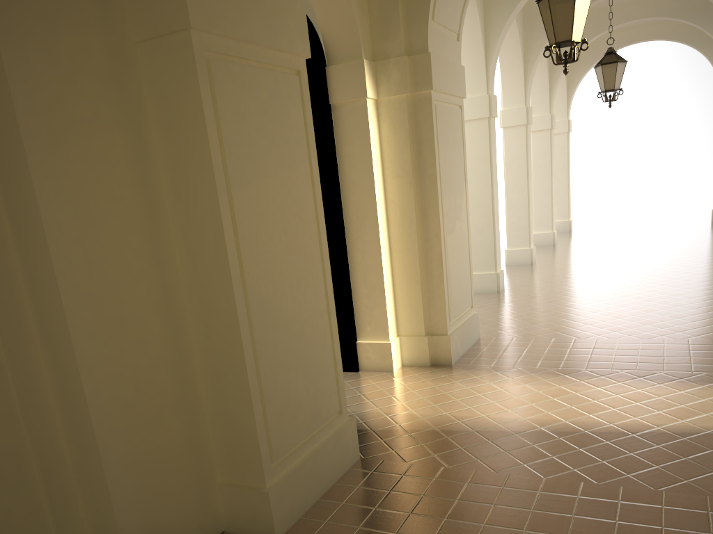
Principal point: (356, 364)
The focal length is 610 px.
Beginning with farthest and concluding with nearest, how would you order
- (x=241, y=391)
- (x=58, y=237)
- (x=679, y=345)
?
(x=679, y=345)
(x=241, y=391)
(x=58, y=237)

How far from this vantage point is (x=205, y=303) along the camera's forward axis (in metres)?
4.35

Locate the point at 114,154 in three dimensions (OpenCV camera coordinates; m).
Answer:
(-1.51, -1.32, 3.81)

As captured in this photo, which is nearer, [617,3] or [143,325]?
[143,325]

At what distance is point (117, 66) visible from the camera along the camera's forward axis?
3813mm

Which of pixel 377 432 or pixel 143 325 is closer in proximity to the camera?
pixel 143 325

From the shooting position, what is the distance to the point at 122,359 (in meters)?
3.92

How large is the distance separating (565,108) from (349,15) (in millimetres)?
17183

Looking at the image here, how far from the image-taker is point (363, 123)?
766 centimetres

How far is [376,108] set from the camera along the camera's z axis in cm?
780

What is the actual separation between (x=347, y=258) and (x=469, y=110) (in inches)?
236

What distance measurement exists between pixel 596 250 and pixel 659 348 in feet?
33.6

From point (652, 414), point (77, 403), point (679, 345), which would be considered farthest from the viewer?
point (679, 345)

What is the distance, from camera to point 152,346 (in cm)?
415

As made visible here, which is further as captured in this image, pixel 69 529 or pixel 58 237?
pixel 69 529

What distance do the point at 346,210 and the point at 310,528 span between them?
4.72 m

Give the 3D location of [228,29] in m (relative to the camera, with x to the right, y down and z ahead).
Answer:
(-0.84, -2.21, 4.01)

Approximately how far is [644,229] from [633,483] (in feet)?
61.8

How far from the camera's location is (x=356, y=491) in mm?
5308

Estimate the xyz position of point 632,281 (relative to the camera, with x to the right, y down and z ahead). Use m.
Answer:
(5.79, -1.74, 12.79)

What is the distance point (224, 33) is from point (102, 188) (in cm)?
130

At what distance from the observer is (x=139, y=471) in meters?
4.08

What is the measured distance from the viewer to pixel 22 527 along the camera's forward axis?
3699 millimetres
